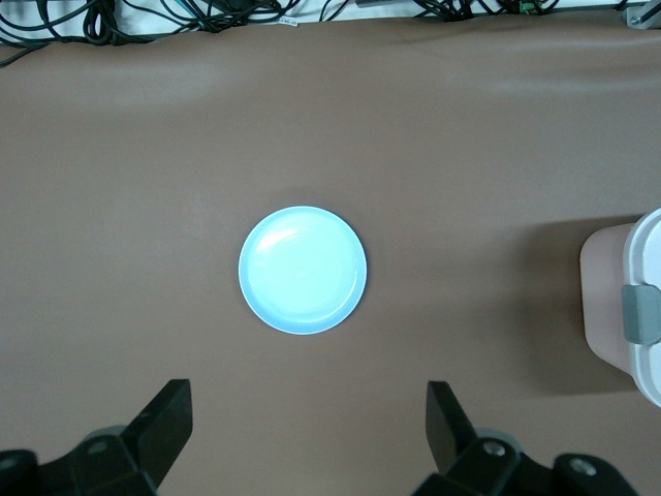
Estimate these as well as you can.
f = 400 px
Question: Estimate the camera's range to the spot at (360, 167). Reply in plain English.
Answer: Maybe 59.4 centimeters.

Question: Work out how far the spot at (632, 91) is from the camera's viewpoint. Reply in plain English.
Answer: Somewhere near 58.3 centimeters.

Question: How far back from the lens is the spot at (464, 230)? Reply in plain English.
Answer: 59.1 centimeters.

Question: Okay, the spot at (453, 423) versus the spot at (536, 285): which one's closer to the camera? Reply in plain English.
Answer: Pretty sure it's the spot at (453, 423).

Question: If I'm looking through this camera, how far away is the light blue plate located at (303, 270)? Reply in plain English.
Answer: Roughly 59.1 centimeters.

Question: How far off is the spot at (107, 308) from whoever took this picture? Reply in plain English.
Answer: It's roughly 60.3 centimeters from the lens.

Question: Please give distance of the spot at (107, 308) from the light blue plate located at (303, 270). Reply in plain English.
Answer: The distance is about 30.3 centimeters.

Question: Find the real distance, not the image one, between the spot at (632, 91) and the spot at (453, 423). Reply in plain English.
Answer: ~67.9 centimeters

